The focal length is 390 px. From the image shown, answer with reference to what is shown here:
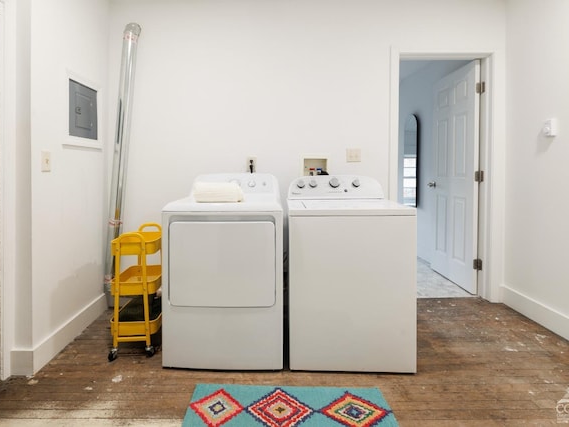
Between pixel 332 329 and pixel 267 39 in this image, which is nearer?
pixel 332 329

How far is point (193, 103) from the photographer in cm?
293

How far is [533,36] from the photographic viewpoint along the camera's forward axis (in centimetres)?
271

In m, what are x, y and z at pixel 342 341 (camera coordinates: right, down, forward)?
(0.29, 0.65, 1.99)

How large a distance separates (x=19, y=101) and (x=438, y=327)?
109 inches

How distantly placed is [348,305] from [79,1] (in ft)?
8.02

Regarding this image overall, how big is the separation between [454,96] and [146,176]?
2747 millimetres

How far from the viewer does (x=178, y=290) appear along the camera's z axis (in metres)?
1.97

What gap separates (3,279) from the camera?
184cm

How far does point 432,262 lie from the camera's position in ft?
13.6

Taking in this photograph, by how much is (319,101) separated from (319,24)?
1.87 feet

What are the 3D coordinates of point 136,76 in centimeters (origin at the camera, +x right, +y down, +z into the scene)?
(-111, -103, 290)

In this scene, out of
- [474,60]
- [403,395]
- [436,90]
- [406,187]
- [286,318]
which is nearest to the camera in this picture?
[403,395]

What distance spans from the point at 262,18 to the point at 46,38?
4.93ft

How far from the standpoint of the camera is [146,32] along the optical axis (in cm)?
288

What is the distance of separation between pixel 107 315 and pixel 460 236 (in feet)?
9.67

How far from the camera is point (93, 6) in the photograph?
103 inches

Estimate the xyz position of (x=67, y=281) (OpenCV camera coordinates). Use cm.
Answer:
(-130, 41, 231)

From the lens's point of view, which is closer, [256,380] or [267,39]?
[256,380]

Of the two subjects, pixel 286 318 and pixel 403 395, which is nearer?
pixel 403 395

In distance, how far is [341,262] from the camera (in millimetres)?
1963

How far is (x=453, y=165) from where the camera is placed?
3.60 metres

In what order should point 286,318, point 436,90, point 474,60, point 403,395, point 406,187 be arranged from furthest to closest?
point 406,187
point 436,90
point 474,60
point 286,318
point 403,395
